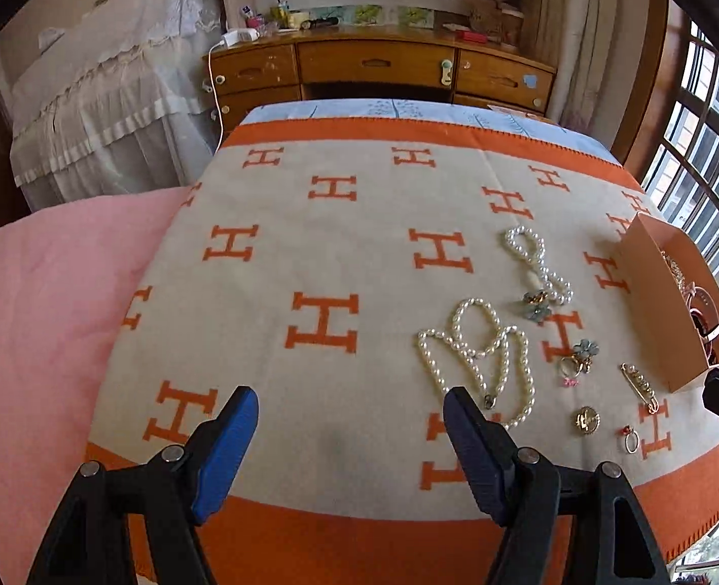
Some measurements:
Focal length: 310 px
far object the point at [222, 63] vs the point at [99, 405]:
point at [222, 63]
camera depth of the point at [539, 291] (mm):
199
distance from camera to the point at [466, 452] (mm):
88
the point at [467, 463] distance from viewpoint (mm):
86
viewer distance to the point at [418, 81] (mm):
825
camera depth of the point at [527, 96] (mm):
776
